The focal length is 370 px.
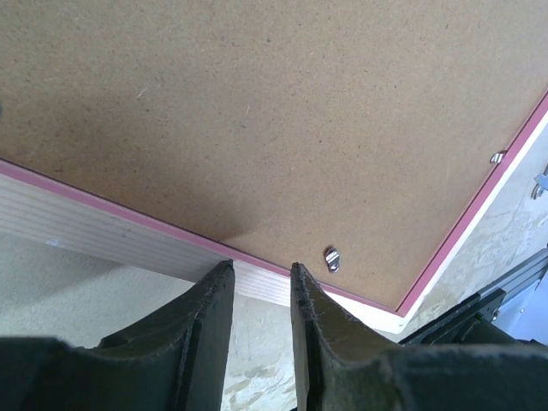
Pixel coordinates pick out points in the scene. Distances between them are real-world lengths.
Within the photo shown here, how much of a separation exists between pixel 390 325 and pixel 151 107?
25.6 centimetres

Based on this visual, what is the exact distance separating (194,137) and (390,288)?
0.204 metres

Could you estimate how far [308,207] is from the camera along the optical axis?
17.6 cm

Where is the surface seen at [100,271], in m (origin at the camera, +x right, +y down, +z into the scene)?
(-0.065, 0.025, 0.138)

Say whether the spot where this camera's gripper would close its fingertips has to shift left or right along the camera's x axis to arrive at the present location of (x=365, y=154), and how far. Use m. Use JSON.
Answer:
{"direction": "right", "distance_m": 0.050}

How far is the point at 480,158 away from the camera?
0.263 metres

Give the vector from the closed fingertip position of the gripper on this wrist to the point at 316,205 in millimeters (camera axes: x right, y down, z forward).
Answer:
(26, -26, 30)

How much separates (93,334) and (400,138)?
171mm

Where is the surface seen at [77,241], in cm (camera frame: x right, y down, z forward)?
(-6.0, 1.1, 11.2)

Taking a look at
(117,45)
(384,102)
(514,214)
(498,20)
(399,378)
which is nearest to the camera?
(399,378)

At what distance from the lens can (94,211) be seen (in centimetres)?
11.2

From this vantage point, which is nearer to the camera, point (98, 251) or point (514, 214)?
point (98, 251)

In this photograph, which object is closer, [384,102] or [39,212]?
[39,212]

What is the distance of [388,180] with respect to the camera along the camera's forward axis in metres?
0.205

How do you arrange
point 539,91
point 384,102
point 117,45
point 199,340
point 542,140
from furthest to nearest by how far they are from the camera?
point 542,140
point 539,91
point 384,102
point 117,45
point 199,340

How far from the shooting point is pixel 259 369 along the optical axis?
23.5cm

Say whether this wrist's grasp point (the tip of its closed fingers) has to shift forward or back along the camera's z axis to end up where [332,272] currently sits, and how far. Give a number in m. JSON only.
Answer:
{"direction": "forward", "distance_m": 0.066}

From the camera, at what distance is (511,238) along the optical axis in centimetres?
44.3

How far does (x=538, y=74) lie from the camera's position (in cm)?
25.9

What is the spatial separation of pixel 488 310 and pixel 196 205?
52.0 cm

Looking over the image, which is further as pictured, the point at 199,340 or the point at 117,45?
the point at 117,45

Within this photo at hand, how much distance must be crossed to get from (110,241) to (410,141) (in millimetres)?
158

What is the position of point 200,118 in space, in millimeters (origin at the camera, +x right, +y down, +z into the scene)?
(-24, -29, 123)

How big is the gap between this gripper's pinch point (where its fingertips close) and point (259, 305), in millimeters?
64

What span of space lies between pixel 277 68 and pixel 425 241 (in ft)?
0.644

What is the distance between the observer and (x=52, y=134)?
0.101 m

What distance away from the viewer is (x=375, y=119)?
0.174 meters
